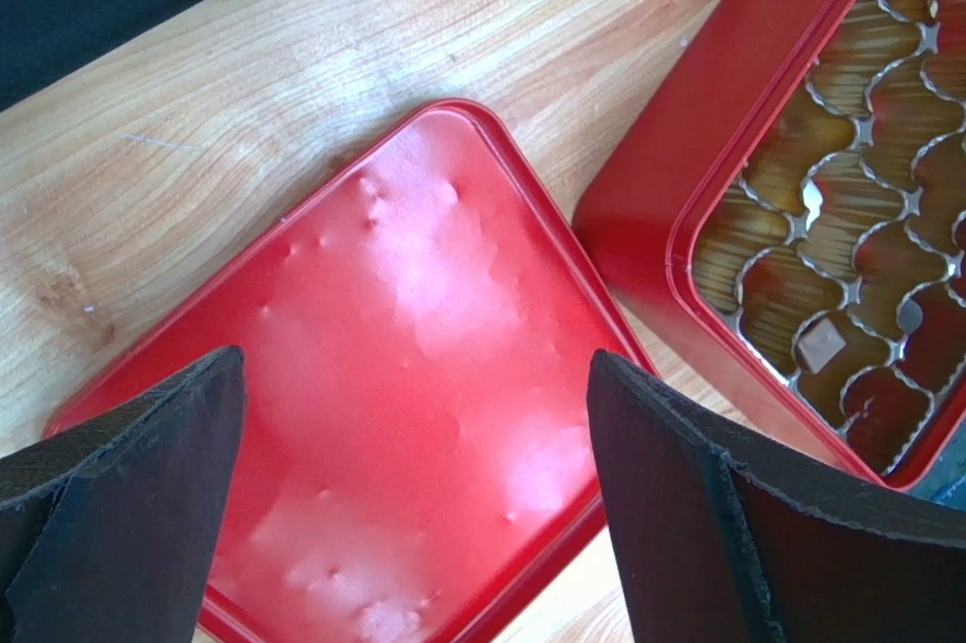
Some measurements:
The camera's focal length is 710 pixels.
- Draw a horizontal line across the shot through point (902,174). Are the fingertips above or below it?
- Below.
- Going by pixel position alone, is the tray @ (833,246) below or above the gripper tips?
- Above.
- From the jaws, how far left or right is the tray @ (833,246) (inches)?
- Right 6.6 inches.
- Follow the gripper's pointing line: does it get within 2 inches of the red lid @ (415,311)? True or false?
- False.
